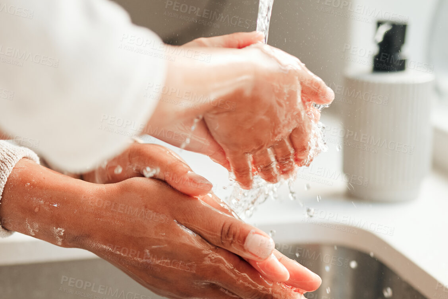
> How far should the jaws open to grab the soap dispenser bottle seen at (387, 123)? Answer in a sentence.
That'd be about 0.082 m.
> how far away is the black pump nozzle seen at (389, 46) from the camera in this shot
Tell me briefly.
0.867 m from the camera.
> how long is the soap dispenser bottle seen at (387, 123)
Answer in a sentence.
It comes to about 0.168 m.
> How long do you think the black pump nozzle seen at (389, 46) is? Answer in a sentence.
I'd say 0.045 m.
